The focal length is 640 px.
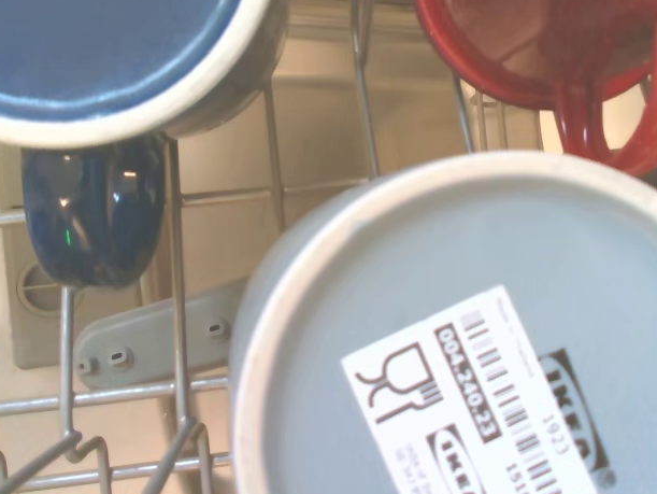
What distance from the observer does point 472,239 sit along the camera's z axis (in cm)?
8.7

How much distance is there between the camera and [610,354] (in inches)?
3.54

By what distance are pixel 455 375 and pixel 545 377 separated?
13 mm

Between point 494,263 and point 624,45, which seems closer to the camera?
point 494,263

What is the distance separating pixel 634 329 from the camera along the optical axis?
90 mm

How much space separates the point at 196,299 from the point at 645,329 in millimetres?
173

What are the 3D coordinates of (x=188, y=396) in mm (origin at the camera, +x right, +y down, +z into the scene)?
(-40, 43, 188)

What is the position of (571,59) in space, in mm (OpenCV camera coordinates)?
(66, -51, 174)

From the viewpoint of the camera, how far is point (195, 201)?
0.693 feet

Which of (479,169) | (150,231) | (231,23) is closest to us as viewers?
(479,169)

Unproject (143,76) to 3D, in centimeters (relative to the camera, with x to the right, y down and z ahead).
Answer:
(-3.4, -3.2, 12.1)

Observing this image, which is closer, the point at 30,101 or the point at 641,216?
the point at 641,216

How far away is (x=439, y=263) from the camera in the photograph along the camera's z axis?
0.086m

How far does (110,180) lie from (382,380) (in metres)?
0.089

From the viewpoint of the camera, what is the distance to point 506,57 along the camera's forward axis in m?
0.189

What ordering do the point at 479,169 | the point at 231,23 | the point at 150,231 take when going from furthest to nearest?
the point at 150,231, the point at 231,23, the point at 479,169

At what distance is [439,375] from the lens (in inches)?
3.44

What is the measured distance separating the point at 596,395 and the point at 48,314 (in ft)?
1.235

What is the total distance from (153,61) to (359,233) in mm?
63

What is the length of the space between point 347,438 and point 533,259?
1.37 inches

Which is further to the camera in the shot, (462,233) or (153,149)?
(153,149)

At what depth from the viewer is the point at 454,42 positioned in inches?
7.59

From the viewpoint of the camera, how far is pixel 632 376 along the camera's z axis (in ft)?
0.296
